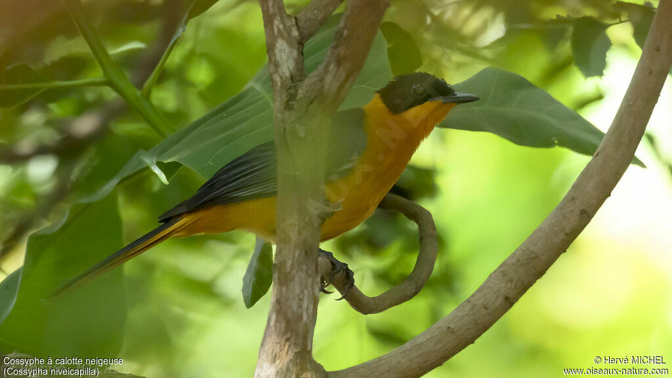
Question: closer one? pixel (224,28) / the bird at (344,176)
[A] the bird at (344,176)
[B] pixel (224,28)
Answer: A

Question: Estimate the camera's range to pixel (617,42).
[A] 832 millimetres
[B] 86 millimetres
[C] 391 millimetres
[D] 184 millimetres
Answer: C

Question: From the camera, how far is pixel (54,47)?
[A] 403 millimetres
[B] 710 millimetres
[C] 1251 millimetres
[D] 2205 millimetres
Answer: A

Question: How far back from the lens is pixel (181,266)?
[A] 744 millimetres
[B] 444 millimetres
Answer: B

